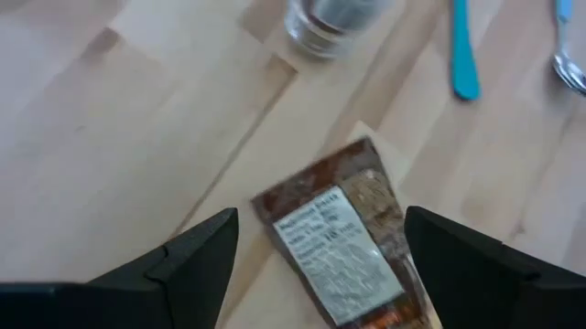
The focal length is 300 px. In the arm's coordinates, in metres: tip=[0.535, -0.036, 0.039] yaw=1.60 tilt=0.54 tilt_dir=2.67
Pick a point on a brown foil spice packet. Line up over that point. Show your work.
Brown foil spice packet: pixel (330, 214)
Going straight down, the gripper lands at: (289, 214)
Error right in the image: about 0.023 m
Error up in the image: about 0.000 m
Image right, in the arm's axes = (cos(yaw), sin(yaw)) = (cos(1.60), sin(1.60)) = (-0.029, 1.000)
Image up, in the arm's axes = (-sin(yaw), cos(yaw)) = (-1.000, -0.029)
Move = error right * image right + error up * image up = 0.023 * (-0.029, 1.000) + 0.000 * (-1.000, -0.029) = (-0.001, 0.023) m
Goal = tip + move = (0.535, -0.036) + (-0.001, 0.023) = (0.534, -0.013) m
Distance to move = sqrt((-0.001)^2 + 0.023^2) = 0.023 m
Lined up before the move (within 0.02 m)? 0.023 >= 0.02, so no
